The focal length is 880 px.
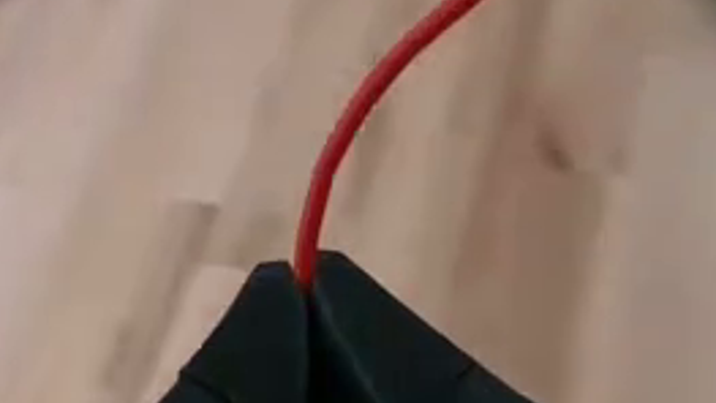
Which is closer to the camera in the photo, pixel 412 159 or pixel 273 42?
pixel 412 159

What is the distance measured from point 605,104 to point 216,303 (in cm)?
18.5

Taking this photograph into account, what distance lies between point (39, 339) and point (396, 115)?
0.204 meters

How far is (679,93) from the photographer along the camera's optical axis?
371 mm

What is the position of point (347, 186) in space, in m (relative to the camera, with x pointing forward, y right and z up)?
(0.404, -0.006, 0.007)

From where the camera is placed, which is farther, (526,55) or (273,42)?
(273,42)

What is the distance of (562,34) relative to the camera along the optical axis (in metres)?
0.406

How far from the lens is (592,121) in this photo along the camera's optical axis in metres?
0.379

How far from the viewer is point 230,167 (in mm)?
436

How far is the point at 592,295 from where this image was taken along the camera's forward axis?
0.341 m

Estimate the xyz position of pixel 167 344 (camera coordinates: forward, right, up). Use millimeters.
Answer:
(392, -86, -64)

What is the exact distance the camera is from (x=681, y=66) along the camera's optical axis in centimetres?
37.7

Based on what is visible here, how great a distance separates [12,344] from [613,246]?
0.926 ft

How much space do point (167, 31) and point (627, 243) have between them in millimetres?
290

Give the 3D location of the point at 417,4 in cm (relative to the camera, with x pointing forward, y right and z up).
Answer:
(44.8, 2.8, 9.9)

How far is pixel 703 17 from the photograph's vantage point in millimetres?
386

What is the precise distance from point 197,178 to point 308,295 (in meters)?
0.353

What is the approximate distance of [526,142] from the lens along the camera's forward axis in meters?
0.384

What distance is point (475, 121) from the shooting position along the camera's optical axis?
15.70 inches

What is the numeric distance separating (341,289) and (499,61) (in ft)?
1.087
